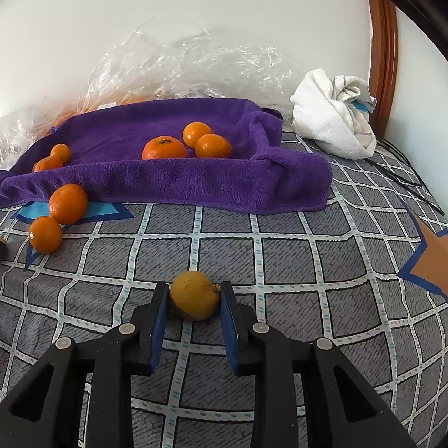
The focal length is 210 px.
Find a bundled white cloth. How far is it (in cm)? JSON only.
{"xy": [334, 114], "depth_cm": 18.6}
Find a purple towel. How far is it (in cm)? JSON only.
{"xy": [189, 186], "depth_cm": 16.4}
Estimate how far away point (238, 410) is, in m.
0.074
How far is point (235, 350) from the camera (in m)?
0.068
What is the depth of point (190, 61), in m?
0.315
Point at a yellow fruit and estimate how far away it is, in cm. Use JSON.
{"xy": [193, 303], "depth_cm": 10.3}
